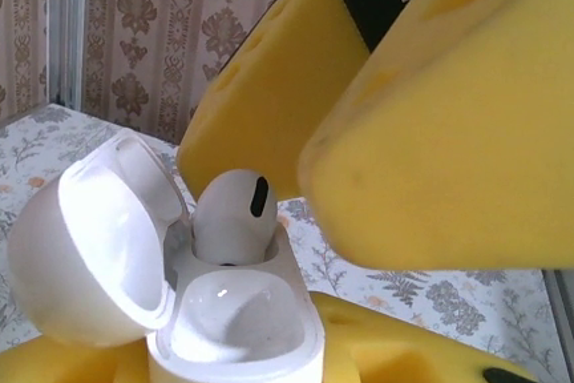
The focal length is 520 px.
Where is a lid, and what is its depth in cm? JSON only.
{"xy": [84, 249], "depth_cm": 5.2}
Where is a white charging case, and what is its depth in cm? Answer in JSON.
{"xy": [108, 273], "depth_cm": 5.4}
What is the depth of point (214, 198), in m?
0.090
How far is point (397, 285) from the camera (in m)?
0.544
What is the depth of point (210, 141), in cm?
11.3
